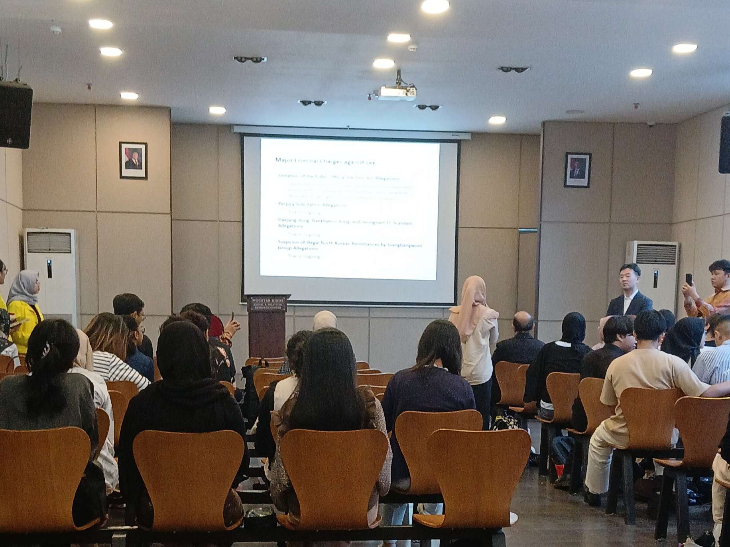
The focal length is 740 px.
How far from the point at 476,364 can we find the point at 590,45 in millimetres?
3019

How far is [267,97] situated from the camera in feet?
28.8

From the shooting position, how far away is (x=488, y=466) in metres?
2.82

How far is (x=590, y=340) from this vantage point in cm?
1043

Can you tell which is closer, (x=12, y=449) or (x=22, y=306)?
(x=12, y=449)

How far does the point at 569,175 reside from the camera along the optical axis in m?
10.0

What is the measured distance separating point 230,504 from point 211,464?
0.92 feet

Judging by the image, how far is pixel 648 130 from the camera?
33.1 feet

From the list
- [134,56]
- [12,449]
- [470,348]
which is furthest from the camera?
[134,56]

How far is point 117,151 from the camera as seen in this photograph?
9.42 m

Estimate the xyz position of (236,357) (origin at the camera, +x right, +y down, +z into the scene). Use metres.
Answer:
(-1.83, 1.20, 10.58)

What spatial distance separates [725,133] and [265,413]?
20.8ft

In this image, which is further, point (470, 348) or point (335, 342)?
point (470, 348)

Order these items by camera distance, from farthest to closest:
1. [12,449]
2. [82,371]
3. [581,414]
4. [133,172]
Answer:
[133,172] → [581,414] → [82,371] → [12,449]

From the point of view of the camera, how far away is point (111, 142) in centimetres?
942

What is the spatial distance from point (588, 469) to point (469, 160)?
6756 millimetres

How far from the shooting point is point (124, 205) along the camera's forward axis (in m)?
9.50

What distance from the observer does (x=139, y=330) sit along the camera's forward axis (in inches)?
223

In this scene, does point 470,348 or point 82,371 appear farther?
point 470,348

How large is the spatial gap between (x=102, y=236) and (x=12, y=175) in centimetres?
125

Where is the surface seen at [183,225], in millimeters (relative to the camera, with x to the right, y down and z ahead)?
(-2526, -668, 10425)

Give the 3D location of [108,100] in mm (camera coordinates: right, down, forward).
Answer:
(-3130, -2115, 9120)

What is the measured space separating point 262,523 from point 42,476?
0.84 meters
